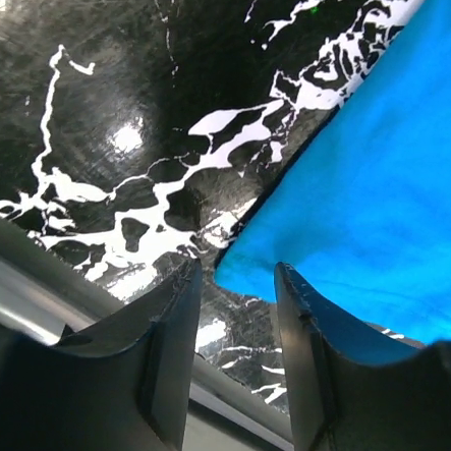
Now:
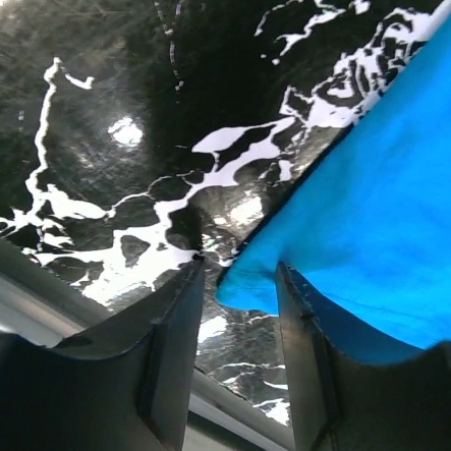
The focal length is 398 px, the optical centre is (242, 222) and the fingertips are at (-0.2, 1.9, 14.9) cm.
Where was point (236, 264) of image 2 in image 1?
[232, 246]
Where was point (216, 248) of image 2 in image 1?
[212, 230]
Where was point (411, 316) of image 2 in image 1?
[402, 296]
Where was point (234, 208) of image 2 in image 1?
[229, 189]
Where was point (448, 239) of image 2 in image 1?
[432, 218]
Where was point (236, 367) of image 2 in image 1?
[234, 351]
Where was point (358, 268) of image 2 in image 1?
[350, 248]
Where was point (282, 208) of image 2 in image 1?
[275, 189]
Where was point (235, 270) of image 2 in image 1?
[232, 254]
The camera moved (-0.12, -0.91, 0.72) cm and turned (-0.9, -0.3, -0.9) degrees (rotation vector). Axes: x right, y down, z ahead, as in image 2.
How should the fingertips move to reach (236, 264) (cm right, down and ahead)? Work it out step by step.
Match in image 1: (232, 246)
Lens distortion: small
Without the rotation = (232, 246) rotated by (0.9, 0.3, 0.9) degrees = (234, 240)
Shift in y = 240 - 264 = -24 px
Pixels from centre = 240 - 222 = 18 px
Depth = (focal length * move down - pixels from centre * move ahead) / shift = (398 * (-0.91) - 18 * 0.72) / (-24) = (-362.18 - 12.96) / (-24) = -375.14 / (-24) = 15.6 cm
Right of the camera = (x - centre x) * depth / focal length = (236 - 242) * 15.6 / 398 = -0.2 cm
Down from the camera = (y - centre y) * depth / focal length = (264 - 222) * 15.6 / 398 = 1.6 cm
From the fingertips = (right, down, depth) - fingertips = (-0.2, 1.6, 15.6) - (-0.2, 1.9, 14.9) = (0.0, -0.3, 0.7) cm
Would closing now pinch that exact spot? maybe
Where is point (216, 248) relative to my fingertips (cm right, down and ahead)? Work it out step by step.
Match in image 1: (212, 230)
Lens distortion: small
Without the rotation = (212, 230) rotated by (0.9, 0.3, 0.9) degrees = (214, 223)
Shift in y = 223 - 248 = -25 px
Pixels from centre = 223 - 222 = 1 px
Depth = (focal length * move down - pixels from centre * move ahead) / shift = (398 * (-0.91) - 1 * 0.72) / (-25) = (-362.18 - 0.72) / (-25) = -362.9 / (-25) = 14.5 cm
Right of the camera = (x - centre x) * depth / focal length = (216 - 242) * 14.5 / 398 = -0.9 cm
Down from the camera = (y - centre y) * depth / focal length = (248 - 222) * 14.5 / 398 = 0.9 cm
From the fingertips = (right, down, depth) - fingertips = (-0.9, 0.9, 14.5) - (-0.2, 1.9, 14.9) = (-0.7, -1.0, -0.4) cm
Would closing now pinch that exact spot? yes
